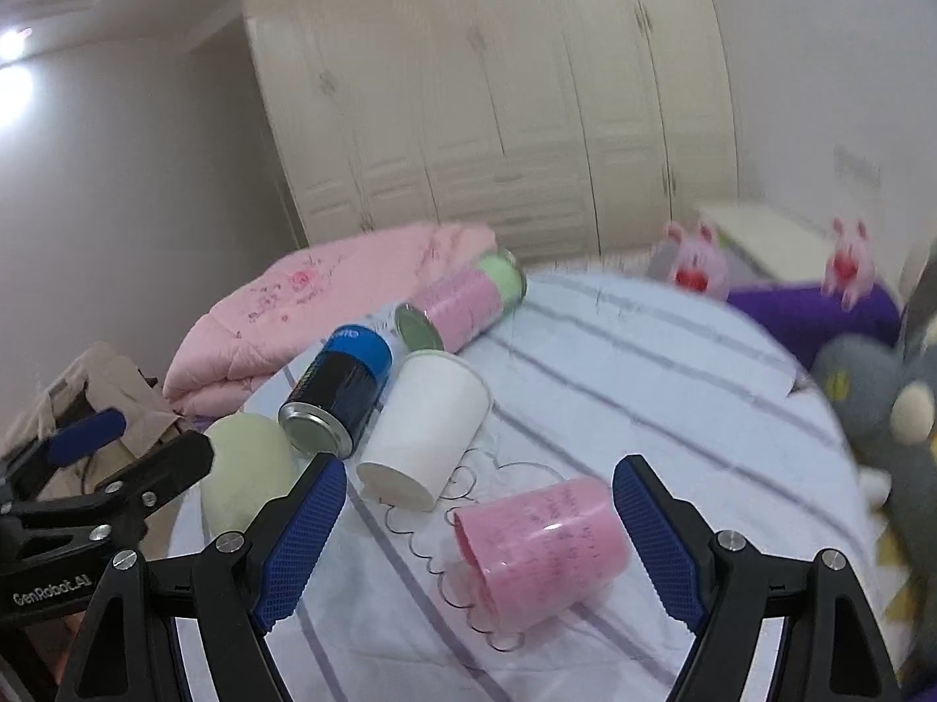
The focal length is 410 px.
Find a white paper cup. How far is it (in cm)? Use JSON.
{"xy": [439, 403], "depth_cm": 25.1}
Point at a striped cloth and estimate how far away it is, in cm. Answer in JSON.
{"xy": [607, 367], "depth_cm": 32.5}
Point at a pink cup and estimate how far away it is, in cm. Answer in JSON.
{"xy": [541, 551], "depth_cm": 15.2}
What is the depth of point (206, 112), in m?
2.27
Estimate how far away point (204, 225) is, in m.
2.45
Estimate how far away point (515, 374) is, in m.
0.35
